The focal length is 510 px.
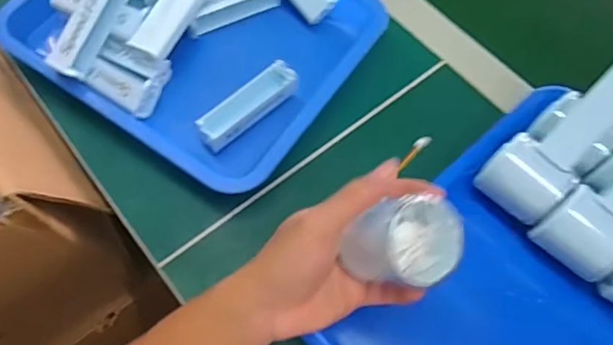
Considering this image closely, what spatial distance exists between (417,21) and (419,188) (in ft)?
0.96

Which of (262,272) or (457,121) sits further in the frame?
(457,121)

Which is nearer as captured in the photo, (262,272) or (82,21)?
(262,272)

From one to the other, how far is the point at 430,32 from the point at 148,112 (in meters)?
0.31

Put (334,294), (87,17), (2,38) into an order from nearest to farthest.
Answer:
1. (334,294)
2. (87,17)
3. (2,38)

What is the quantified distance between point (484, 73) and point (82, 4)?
40.2cm

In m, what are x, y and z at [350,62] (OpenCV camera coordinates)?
(0.039, -0.103, 0.504)

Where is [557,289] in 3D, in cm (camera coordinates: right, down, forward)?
(21.0, 10.1, 45.7)

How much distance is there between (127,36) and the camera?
474 millimetres

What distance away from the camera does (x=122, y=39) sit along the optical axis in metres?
0.47

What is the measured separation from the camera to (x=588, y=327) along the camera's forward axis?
1.449 feet

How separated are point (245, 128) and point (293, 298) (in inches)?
8.14

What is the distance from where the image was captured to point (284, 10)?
562 mm

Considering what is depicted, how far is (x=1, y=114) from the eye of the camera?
1.341 feet

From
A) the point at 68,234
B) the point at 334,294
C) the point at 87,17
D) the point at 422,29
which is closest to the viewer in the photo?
the point at 334,294

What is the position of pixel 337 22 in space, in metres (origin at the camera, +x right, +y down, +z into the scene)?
(0.029, -0.156, 0.557)

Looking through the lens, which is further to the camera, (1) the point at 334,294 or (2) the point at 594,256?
(2) the point at 594,256

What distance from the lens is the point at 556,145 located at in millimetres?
437

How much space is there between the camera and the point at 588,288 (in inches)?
17.58

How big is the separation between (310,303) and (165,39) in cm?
29.2

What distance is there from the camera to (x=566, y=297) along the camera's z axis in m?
0.45

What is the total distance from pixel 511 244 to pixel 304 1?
0.999 feet

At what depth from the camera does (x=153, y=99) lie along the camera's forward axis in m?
0.49
